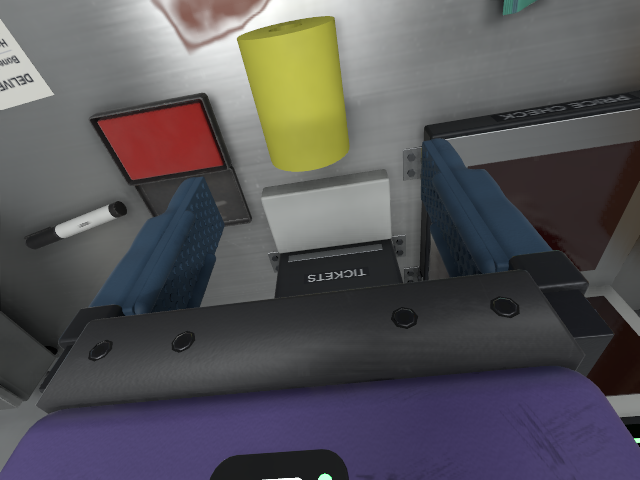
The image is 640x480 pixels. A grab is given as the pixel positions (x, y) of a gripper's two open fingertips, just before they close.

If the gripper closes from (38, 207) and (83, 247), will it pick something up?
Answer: Yes

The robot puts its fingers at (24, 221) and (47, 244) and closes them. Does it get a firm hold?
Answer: No

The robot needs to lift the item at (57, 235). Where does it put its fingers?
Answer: [[63, 210], [88, 234]]

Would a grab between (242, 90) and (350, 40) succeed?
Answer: Yes

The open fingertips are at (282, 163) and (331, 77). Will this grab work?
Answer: No

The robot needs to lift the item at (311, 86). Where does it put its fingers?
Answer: [[246, 108], [356, 89]]

